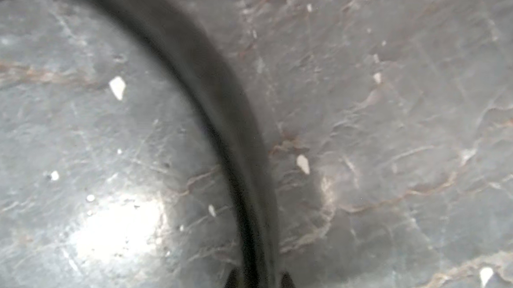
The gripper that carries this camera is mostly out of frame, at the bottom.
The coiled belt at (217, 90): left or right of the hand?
Left.
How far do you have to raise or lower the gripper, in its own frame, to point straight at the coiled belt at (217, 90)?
Up: 0.055 m.
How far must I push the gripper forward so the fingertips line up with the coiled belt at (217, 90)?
0.018 m.
